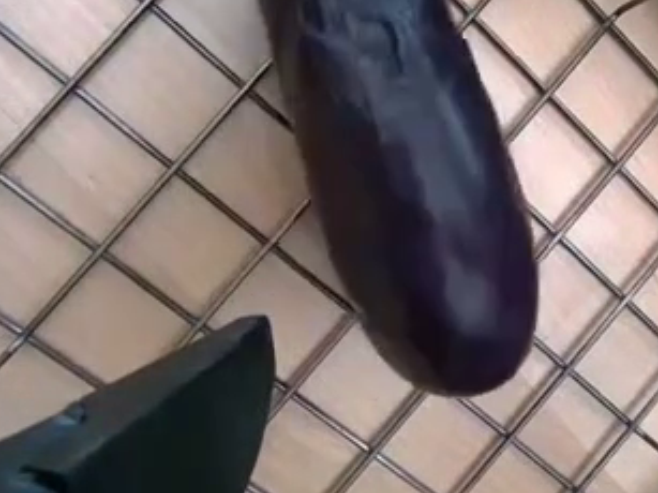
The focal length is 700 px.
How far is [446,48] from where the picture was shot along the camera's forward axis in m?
0.140

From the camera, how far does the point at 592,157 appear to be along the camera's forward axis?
0.182m

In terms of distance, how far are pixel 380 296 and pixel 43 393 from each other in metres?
0.086

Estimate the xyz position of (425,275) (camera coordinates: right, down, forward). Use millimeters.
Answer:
(20, 6, 141)

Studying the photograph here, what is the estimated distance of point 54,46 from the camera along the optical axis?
0.546 ft

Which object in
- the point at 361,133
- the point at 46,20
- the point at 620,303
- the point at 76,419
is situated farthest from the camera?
the point at 620,303

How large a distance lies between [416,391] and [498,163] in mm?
72

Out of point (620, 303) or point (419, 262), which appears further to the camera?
point (620, 303)

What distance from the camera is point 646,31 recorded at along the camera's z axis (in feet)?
0.581

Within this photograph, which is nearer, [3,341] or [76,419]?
[76,419]

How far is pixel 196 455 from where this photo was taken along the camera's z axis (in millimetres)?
87

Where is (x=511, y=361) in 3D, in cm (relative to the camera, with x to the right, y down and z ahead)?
(4.0, 2.5, 14.8)

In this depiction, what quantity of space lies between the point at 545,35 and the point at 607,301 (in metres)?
0.076

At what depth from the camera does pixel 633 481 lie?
7.75 inches

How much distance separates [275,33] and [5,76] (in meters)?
0.064

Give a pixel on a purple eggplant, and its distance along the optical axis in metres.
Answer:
[393, 106], 0.137 metres

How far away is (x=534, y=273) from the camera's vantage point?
0.151m

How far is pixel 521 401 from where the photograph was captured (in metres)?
0.190
